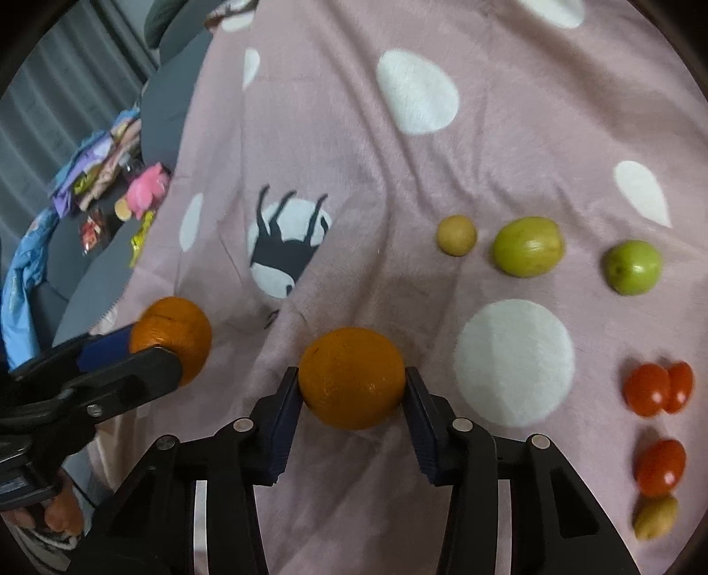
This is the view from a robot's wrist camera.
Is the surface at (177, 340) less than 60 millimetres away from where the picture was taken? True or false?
false
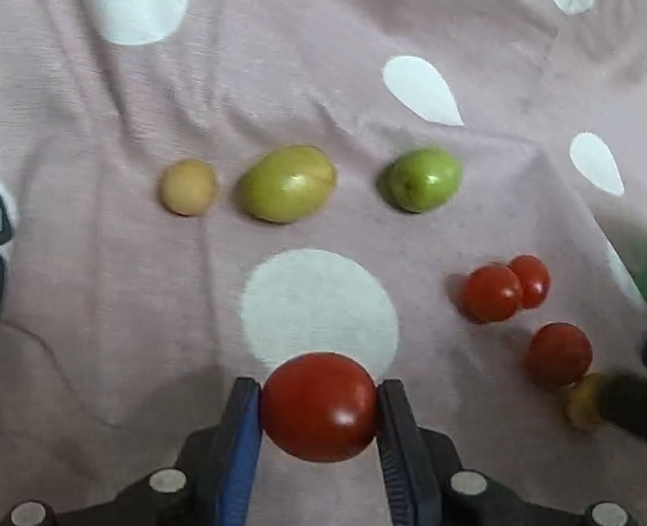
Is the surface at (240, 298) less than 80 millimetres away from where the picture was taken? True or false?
false
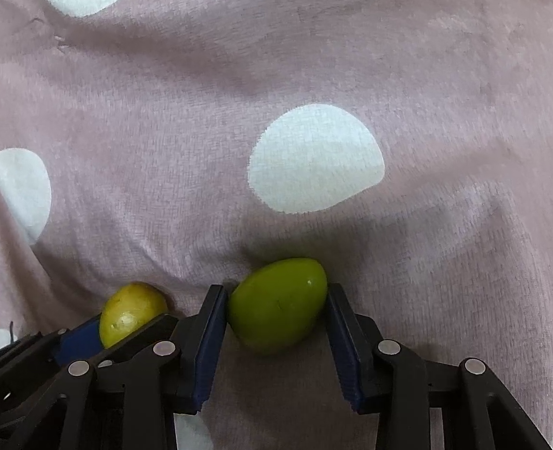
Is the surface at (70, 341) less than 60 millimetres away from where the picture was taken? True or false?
false
